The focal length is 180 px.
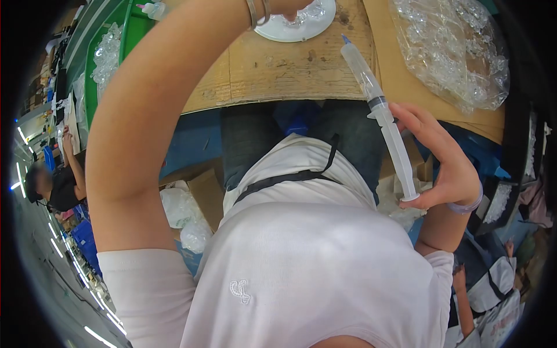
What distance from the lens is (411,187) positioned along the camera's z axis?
0.489 feet

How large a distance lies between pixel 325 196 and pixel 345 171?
0.343 feet

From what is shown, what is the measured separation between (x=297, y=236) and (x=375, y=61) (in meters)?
0.24

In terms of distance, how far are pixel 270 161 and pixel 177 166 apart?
123.1cm

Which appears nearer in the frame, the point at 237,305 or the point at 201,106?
the point at 237,305

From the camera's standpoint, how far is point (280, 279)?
12.6cm

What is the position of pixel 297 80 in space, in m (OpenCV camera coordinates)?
(0.016, -0.136, 0.229)

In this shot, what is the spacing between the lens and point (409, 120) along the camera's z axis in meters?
0.13

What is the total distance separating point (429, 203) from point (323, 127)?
31.3 cm

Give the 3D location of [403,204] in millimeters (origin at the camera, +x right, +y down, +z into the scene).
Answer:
(121, 30, 154)

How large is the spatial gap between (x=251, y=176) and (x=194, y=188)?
2.060ft

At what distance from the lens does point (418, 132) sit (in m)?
0.13

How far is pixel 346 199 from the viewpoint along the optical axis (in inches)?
9.99

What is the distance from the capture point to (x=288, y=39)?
202mm

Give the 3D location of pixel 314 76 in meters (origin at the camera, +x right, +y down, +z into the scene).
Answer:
(0.040, -0.140, 0.222)

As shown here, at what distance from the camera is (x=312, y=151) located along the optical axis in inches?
13.02

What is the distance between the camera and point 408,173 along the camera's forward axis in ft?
0.49

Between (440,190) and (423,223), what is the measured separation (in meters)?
0.18

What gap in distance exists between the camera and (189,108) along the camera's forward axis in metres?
0.27
